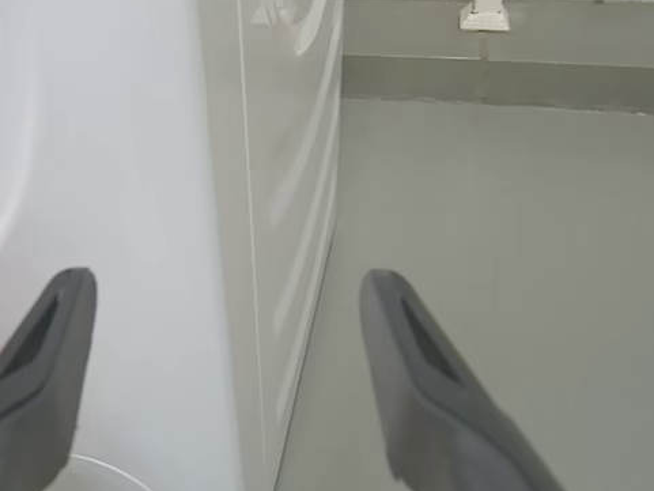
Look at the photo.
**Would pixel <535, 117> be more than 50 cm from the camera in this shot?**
yes

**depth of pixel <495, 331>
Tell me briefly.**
63.4 cm from the camera.

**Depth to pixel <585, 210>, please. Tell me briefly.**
It's about 77.7 cm away.

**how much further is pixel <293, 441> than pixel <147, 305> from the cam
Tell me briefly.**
Depth difference is 24.2 cm.

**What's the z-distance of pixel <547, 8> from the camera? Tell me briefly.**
Close to 103.7 cm.

